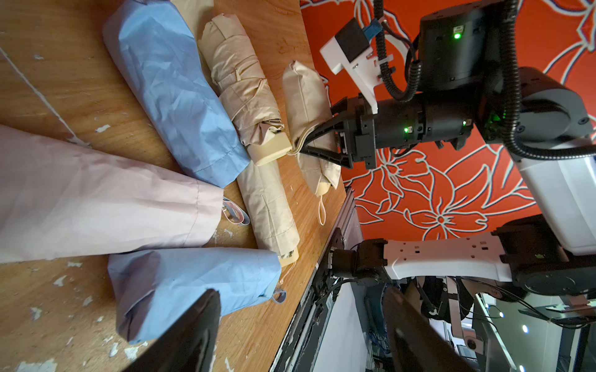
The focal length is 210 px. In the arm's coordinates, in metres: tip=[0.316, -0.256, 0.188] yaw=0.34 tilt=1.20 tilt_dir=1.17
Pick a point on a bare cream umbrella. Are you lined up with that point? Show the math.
Bare cream umbrella: pixel (245, 93)
Going straight down, the gripper lands at: (161, 279)
Gap right in the picture ≈ 0.066 m
Gap up in the picture ≈ 0.196 m
Picture right, in the arm's axes = (cos(yaw), sin(yaw)) = (cos(0.34), sin(0.34)) = (0.943, 0.333)
Picture up, in the arm's axes = (-sin(yaw), cos(yaw)) = (-0.333, 0.943)
Move = gap right · picture right + gap up · picture up = 0.066 · (0.943, 0.333) + 0.196 · (-0.333, 0.943) = (-0.003, 0.207) m
New position = tip + move = (0.316, -0.256) + (-0.003, 0.207) = (0.313, -0.049) m
Length of the move = √((-0.003)² + 0.207²) = 0.207 m
Lined up (within 0.02 m)? 0.207 ≥ 0.02, so no
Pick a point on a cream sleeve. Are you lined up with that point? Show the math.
Cream sleeve: pixel (306, 103)
Going straight down, the gripper lands at: (161, 279)
Gap right in the picture ≈ 0.108 m
Gap up in the picture ≈ 0.185 m
Picture right, in the arm's axes = (cos(yaw), sin(yaw)) = (cos(0.34), sin(0.34)) = (0.943, 0.333)
Picture up, in the arm's axes = (-sin(yaw), cos(yaw)) = (-0.333, 0.943)
Move = gap right · picture right + gap up · picture up = 0.108 · (0.943, 0.333) + 0.185 · (-0.333, 0.943) = (0.040, 0.210) m
New position = tip + move = (0.316, -0.256) + (0.040, 0.210) = (0.356, -0.046) m
Length of the move = √(0.040² + 0.210²) = 0.214 m
Lined up (within 0.02 m)? 0.214 ≥ 0.02, so no
